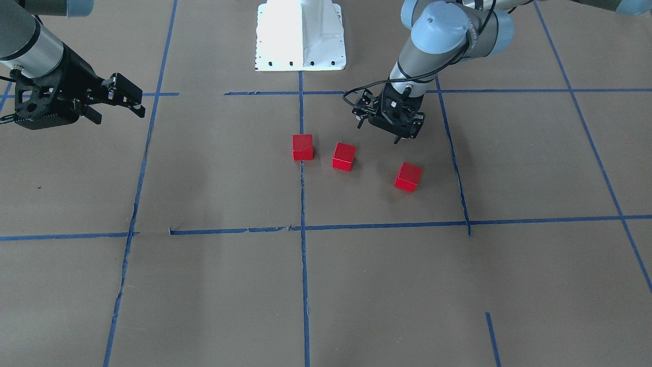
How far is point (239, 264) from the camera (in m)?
0.792
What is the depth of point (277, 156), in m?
0.913
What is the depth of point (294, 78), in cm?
101.5
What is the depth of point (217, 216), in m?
0.842
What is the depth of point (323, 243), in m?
0.817
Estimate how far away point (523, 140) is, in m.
0.964
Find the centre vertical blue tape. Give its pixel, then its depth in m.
(305, 294), 0.776 m
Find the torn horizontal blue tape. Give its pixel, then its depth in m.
(209, 231), 0.820 m
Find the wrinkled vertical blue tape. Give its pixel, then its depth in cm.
(442, 109), 99.5 cm
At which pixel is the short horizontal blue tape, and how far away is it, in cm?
(98, 234), 80.9 cm
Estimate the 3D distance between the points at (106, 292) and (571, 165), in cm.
117.4
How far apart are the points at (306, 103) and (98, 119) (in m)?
0.497
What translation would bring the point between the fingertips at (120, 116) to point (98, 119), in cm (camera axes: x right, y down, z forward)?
-4.3, 0.5, 0.0
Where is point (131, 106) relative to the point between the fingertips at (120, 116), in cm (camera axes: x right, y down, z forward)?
4.7, -0.8, -4.8
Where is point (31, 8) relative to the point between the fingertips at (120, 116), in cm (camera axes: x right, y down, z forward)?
-5.4, -13.5, -14.0
